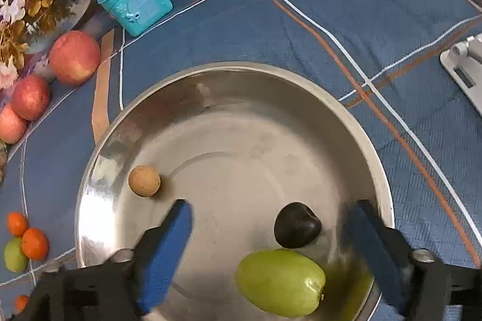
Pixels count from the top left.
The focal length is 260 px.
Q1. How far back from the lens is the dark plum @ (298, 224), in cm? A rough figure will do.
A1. The depth is 14cm.

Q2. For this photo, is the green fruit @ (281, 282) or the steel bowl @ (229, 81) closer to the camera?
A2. That's the green fruit.

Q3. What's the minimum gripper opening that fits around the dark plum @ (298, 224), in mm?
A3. Around 28mm across.

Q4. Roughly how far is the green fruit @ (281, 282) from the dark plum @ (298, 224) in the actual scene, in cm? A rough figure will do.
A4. The distance is about 4cm.

